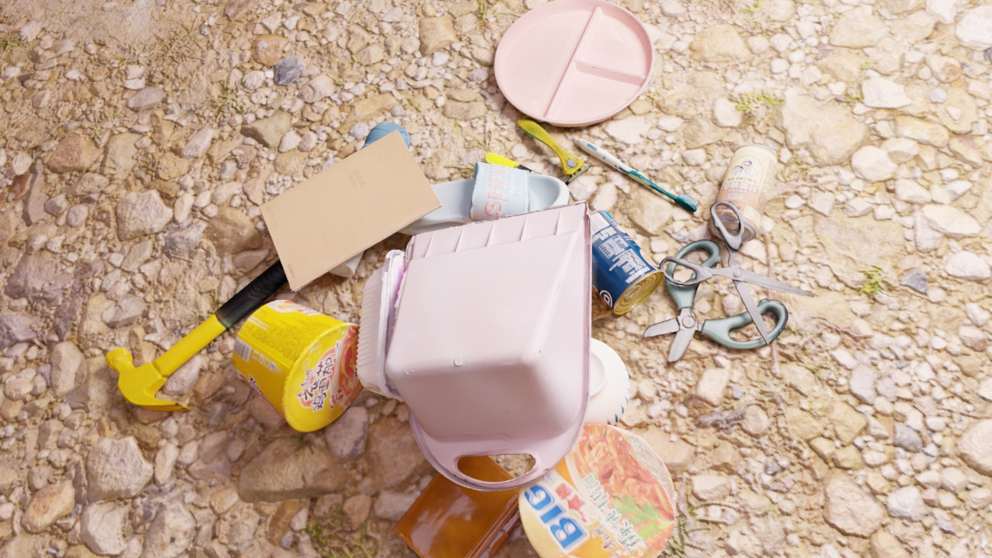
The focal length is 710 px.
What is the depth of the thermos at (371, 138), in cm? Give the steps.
Opposite edges: (396, 123), (331, 273)
Actual size across the line of sight ≈ 21.9 cm
Size in the image = √((396 − 331)² + (273 − 123)²) = 163 px
Depth = focal length × actual size / size in the image = 710 × 21.9 / 163 = 95.4 cm
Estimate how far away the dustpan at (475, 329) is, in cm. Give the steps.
Opposite edges: (492, 220), (490, 490)
Actual size across the line of sight ≈ 28.5 cm
Size in the image = √((492 − 490)² + (490 − 220)²) = 270 px
Depth = focal length × actual size / size in the image = 710 × 28.5 / 270 = 74.9 cm
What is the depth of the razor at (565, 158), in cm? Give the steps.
Opposite edges: (521, 118), (572, 180)
Actual size across the line of sight ≈ 11.1 cm
Size in the image = √((572 − 521)² + (180 − 118)²) = 80 px
Depth = focal length × actual size / size in the image = 710 × 11.1 / 80 = 98.5 cm
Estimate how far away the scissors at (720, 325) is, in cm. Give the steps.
Opposite edges: (676, 253), (772, 340)
Actual size across the line of sight ≈ 15.5 cm
Size in the image = √((772 − 676)² + (340 − 253)²) = 130 px
Depth = focal length × actual size / size in the image = 710 × 15.5 / 130 = 84.7 cm
